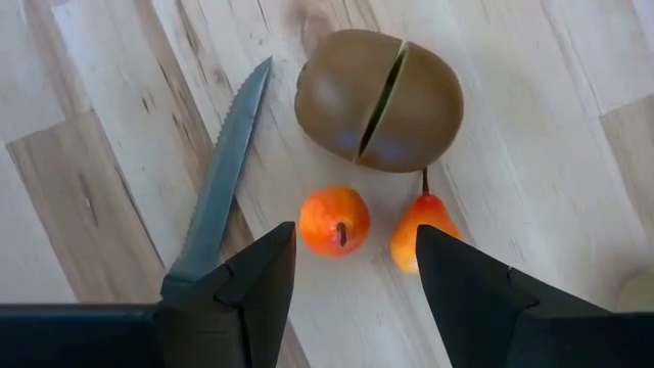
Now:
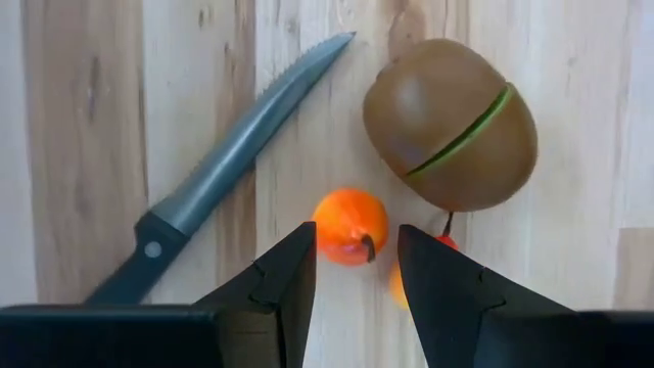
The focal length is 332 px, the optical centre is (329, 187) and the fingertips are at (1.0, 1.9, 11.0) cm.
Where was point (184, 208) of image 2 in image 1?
[192, 261]
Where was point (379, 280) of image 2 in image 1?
[387, 256]
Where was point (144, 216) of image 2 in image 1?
[164, 280]
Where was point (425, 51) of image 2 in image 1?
[324, 47]
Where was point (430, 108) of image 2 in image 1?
[347, 94]
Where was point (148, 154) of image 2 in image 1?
[149, 230]
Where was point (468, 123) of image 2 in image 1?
[380, 93]
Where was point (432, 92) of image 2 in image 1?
[343, 79]
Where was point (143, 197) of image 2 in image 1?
[161, 268]
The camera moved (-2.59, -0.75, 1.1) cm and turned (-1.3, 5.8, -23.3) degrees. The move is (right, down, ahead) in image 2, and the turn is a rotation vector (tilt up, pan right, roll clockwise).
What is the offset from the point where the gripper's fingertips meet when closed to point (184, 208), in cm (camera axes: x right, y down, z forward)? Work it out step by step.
In image 1: (192, 261)
Lens distortion: small
With the camera's turn undone = (192, 261) rotated by (1.3, -5.8, 23.3) degrees = (134, 187)
Parallax in x = 134 − 184 = -50 px
Pixels from centre = 134 − 329 = -195 px
Depth = (focal length × move right − pixels from centre × move ahead) / parallax = (332 × (-2.59) − (-195) × 1.1) / (-50) = (-859.88 − (-214.5)) / (-50) = -645.38 / (-50) = 12.9 cm
Right of the camera = (x − centre x) × depth / focal length = (184 − 329) × 12.9 / 332 = -5.6 cm
Down from the camera = (y − centre y) × depth / focal length = (208 − 187) × 12.9 / 332 = 0.8 cm
From the fingertips = (right, down, depth) − fingertips = (-5.6, 0.8, 12.9) − (1.0, 1.9, 11.0) = (-6.6, -1.1, 1.9) cm
Between the fingers? no
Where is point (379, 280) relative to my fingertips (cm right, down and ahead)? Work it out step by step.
In image 1: (387, 256)
Lens distortion: small
With the camera's turn undone = (387, 256) rotated by (1.3, -5.8, 23.3) degrees = (324, 258)
Parallax in x = 324 − 379 = -55 px
Pixels from centre = 324 − 329 = -5 px
Depth = (focal length × move right − pixels from centre × move ahead) / parallax = (332 × (-2.59) − (-5) × 1.1) / (-55) = (-859.88 − (-5.5)) / (-55) = -854.38 / (-55) = 15.5 cm
Right of the camera = (x − centre x) × depth / focal length = (379 − 329) × 15.5 / 332 = 2.3 cm
Down from the camera = (y − centre y) × depth / focal length = (280 − 187) × 15.5 / 332 = 4.3 cm
From the fingertips = (right, down, depth) − fingertips = (2.3, 4.3, 15.5) − (1.0, 1.9, 11.0) = (1.3, 2.4, 4.5) cm
Between the fingers? no
